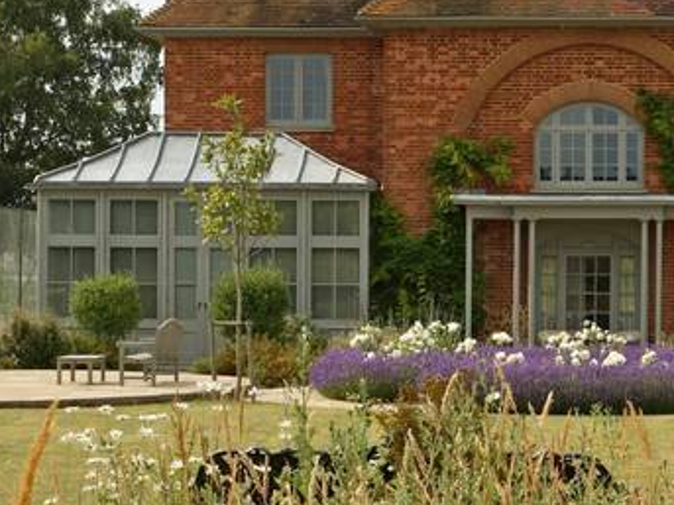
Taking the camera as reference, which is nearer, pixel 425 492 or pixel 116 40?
pixel 425 492

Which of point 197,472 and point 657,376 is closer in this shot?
point 197,472

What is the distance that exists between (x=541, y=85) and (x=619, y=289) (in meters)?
2.87

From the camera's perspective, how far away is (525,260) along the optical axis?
26.8 m

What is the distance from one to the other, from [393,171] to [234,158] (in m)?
4.87

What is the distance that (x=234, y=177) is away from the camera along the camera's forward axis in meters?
22.5

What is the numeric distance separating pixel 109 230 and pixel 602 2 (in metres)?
6.74

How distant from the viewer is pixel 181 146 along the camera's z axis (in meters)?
27.6

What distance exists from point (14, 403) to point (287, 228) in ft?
31.1

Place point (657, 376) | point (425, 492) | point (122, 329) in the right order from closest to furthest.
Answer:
point (425, 492)
point (657, 376)
point (122, 329)

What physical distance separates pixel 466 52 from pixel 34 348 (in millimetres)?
6456

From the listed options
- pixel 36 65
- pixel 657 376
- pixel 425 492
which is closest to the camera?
pixel 425 492

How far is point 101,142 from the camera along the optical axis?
45.0 meters

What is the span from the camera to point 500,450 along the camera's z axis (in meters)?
5.47

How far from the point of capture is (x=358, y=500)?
451cm

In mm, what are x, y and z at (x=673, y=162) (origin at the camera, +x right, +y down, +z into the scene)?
(4197, -1140, 26133)

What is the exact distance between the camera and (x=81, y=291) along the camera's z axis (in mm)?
24890

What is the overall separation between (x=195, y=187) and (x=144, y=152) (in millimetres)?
2925

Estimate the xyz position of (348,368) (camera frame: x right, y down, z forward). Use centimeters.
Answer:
(11, 103, 1871)

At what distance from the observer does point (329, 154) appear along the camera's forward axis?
2833 cm

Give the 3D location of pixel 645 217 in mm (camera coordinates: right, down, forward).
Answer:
(3759, -439, 25515)

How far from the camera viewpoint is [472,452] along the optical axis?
6.25 m

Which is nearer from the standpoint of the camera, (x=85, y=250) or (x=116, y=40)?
(x=85, y=250)
